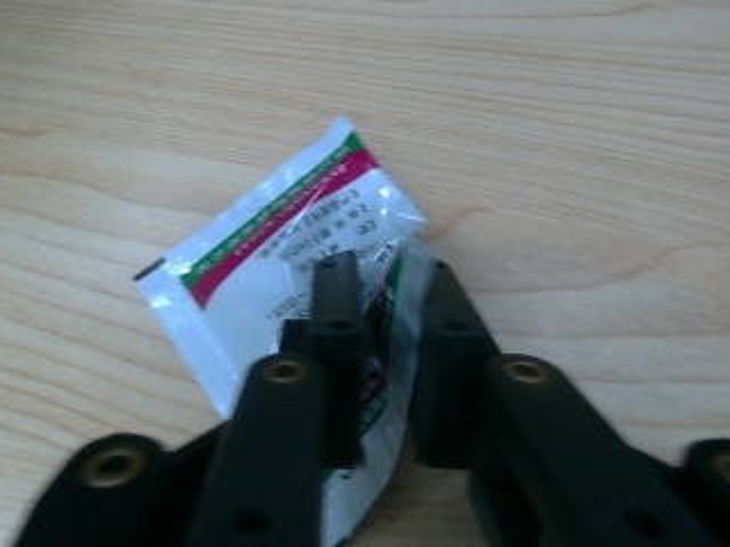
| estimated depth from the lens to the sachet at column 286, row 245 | 0.110m |
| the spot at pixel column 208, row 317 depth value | 0.118m |
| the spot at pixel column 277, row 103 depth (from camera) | 0.156m |
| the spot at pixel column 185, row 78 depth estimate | 0.160m |
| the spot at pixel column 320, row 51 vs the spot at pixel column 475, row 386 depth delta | 0.089m |
